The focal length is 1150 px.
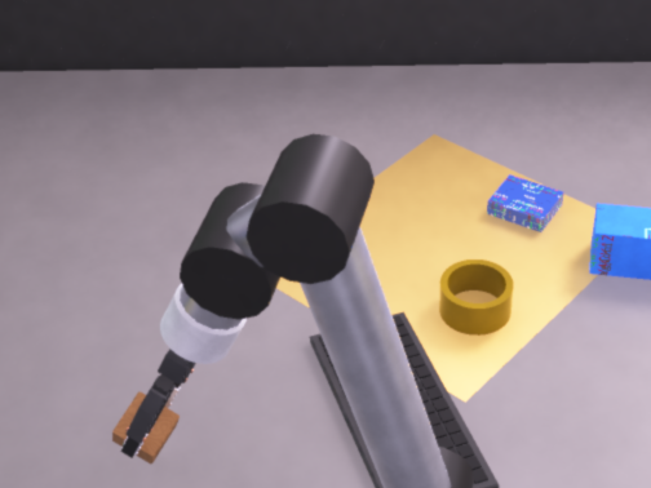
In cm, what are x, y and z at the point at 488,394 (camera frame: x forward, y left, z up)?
(140.6, -20.1, -18.5)

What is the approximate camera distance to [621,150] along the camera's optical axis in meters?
1.774

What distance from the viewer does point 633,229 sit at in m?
1.518

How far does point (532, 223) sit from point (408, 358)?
321 mm

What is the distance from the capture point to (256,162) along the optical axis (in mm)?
1792

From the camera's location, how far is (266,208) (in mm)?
861

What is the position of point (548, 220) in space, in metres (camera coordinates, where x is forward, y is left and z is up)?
(1.640, -0.319, 0.034)

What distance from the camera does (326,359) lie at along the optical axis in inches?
56.84

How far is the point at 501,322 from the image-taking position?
1483 mm

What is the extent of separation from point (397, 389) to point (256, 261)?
17.1 centimetres

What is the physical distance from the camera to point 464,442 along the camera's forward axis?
1329 millimetres

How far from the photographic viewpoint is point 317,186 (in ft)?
2.844

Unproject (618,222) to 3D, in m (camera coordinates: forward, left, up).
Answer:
(1.529, -0.392, 0.029)

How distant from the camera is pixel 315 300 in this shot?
3.065 feet
